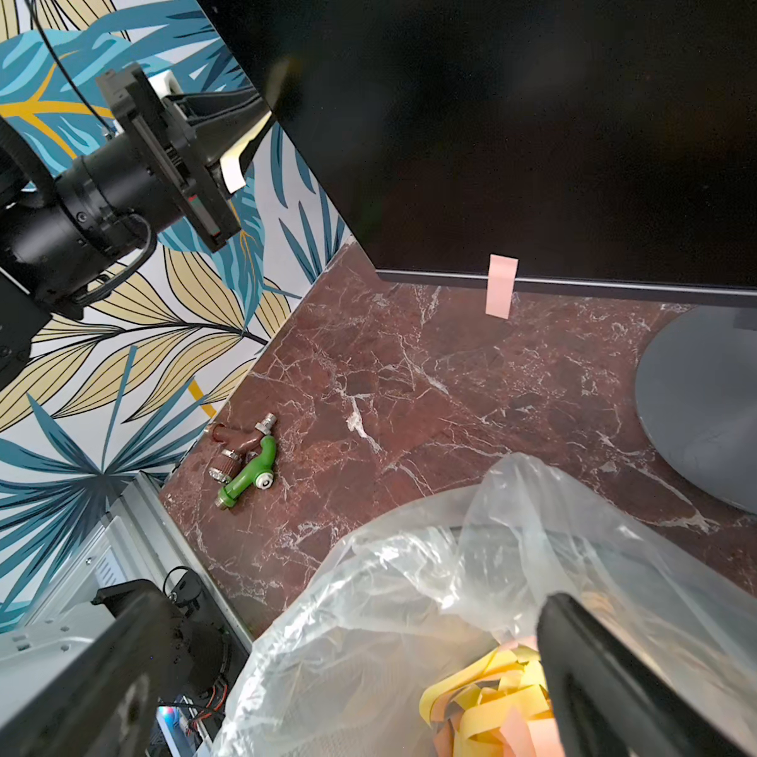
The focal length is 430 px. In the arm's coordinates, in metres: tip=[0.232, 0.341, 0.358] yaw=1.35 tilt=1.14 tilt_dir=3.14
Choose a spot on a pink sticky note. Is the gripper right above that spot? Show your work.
Pink sticky note: at (503, 266)
Spot straight below the gripper: (522, 676)
Offset right in the image ≈ 0.054 m, after correcting for the viewing angle (in raw pixels, the point is left of the landing spot)
Offset up in the image ≈ 0.231 m
Image right, in the arm's axes = (cos(yaw), sin(yaw)) = (cos(1.35), sin(1.35)) = (0.219, 0.976)
Image up, in the arm's axes = (-sin(yaw), cos(yaw)) = (-0.976, 0.219)
Move = offset right · image right + offset up · image up = 0.054 · (0.219, 0.976) + 0.231 · (-0.976, 0.219) = (-0.214, 0.103) m
Target = tip + move = (0.232, 0.341) + (-0.214, 0.103) = (0.018, 0.444) m
Length of the move = √((-0.214)² + 0.103²) = 0.237 m
Lined up (within 0.02 m)? 0.237 ≥ 0.02, so no
